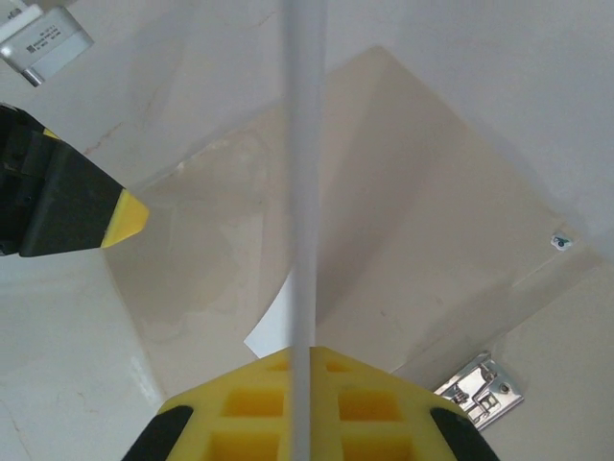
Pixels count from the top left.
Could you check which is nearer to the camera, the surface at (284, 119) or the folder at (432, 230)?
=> the folder at (432, 230)
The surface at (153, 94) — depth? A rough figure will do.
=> ~36 centimeters
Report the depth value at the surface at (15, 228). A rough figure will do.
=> ~18 centimeters
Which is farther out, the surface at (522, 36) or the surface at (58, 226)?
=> the surface at (522, 36)
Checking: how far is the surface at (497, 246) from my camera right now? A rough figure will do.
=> ~27 centimeters
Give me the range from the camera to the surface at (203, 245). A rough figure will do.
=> ~30 centimeters
